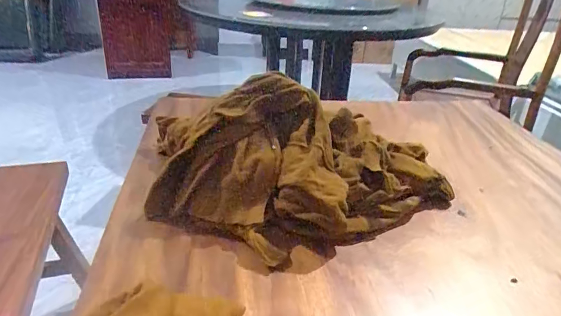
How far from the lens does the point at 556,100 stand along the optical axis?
1.641 meters

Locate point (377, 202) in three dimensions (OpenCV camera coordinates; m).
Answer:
(0.125, 0.058, 0.535)

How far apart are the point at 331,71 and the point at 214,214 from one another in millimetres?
1646

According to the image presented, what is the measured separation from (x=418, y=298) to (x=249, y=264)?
0.191 meters

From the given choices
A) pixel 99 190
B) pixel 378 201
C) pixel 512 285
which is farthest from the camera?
pixel 99 190

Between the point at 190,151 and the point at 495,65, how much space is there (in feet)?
4.924

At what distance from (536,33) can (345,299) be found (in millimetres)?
1296

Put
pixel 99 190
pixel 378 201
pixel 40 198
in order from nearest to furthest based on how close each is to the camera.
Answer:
pixel 378 201 < pixel 40 198 < pixel 99 190

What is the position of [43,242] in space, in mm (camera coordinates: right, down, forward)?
(-608, 217, 1087)

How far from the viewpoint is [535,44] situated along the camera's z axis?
1.329 m

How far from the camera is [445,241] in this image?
1.716ft

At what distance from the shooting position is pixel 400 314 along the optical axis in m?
0.423

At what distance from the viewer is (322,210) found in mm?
489

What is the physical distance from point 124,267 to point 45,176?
0.807m

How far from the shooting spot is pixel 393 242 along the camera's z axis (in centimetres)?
51.8

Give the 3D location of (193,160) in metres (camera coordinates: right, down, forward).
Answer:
(-0.109, 0.003, 0.529)

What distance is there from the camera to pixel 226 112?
53.5cm

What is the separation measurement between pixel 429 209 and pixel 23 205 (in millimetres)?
1050

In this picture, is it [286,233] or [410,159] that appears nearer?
[286,233]

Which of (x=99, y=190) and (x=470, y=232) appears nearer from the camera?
(x=470, y=232)

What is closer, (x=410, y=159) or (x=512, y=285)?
(x=512, y=285)

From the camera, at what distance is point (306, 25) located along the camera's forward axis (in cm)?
170.4

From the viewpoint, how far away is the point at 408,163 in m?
0.582
